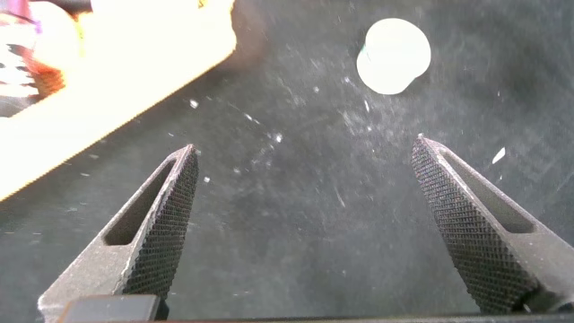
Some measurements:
Input: Does the can surpass 12 cm in width?
(A) No
(B) Yes
Output: (A) No
